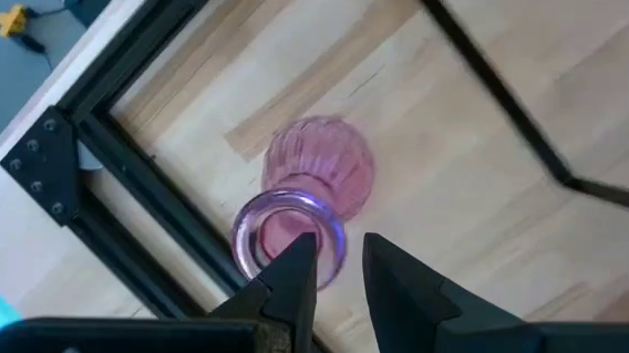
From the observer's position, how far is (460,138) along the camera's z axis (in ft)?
0.77

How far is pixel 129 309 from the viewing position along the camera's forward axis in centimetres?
27.5

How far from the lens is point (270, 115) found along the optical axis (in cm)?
24.3

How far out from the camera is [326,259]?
0.10 meters

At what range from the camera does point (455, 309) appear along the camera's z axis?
0.06 m

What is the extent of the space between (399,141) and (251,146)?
3.92 inches

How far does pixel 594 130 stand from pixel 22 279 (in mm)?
429

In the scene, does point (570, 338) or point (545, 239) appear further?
point (545, 239)

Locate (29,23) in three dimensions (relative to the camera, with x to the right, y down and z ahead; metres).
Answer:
(-0.891, -0.477, 1.115)

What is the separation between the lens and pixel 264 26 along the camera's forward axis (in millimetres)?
234

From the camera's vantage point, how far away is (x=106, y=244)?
0.25 metres

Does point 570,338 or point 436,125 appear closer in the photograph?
point 570,338

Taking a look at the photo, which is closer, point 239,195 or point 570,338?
point 570,338

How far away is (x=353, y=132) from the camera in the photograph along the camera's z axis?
0.24 metres

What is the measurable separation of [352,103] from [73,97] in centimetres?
18.0

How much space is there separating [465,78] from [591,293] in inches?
6.84

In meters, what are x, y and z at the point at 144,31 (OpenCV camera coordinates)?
(-0.107, -0.091, 0.225)

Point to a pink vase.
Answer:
(322, 169)
